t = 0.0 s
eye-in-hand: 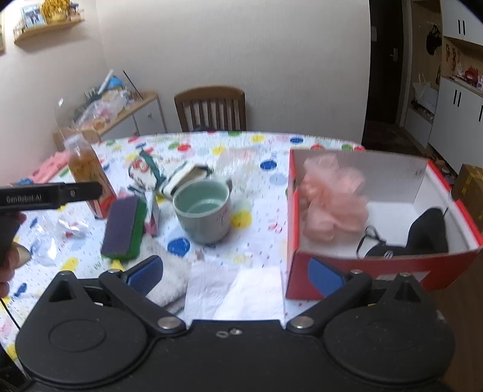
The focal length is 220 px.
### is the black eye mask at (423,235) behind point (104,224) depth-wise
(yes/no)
no

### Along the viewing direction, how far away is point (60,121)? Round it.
32 in.

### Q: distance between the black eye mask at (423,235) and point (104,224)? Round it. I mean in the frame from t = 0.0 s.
Roughly 22 in in a straight line.

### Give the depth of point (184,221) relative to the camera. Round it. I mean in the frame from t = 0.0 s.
Around 12 in.

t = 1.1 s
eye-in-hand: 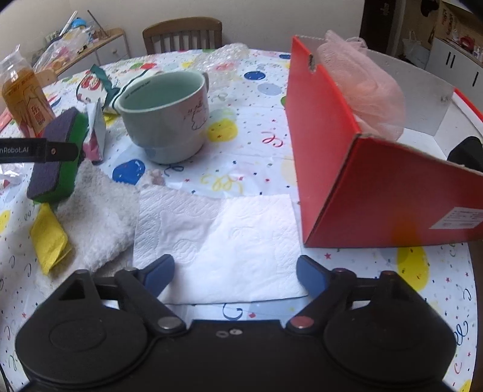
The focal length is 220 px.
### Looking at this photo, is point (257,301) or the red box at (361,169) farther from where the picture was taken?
My answer is point (257,301).

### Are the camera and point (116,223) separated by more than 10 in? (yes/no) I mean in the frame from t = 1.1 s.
no

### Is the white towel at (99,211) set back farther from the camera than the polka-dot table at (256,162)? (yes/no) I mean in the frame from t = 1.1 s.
no

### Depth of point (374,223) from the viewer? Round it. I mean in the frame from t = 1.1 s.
Approximately 5 in.

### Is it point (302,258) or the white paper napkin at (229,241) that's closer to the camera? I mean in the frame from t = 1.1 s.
Point (302,258), it seems.

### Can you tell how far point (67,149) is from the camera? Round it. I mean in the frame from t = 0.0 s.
Roughly 13 in from the viewpoint.

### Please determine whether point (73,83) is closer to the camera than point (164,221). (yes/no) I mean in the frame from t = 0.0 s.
no

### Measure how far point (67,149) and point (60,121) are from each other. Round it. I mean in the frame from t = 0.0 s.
Looks like 31 in.

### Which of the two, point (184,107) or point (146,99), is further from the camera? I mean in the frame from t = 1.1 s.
Point (146,99) is the more distant one.

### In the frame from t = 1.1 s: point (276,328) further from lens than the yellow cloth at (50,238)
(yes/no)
no

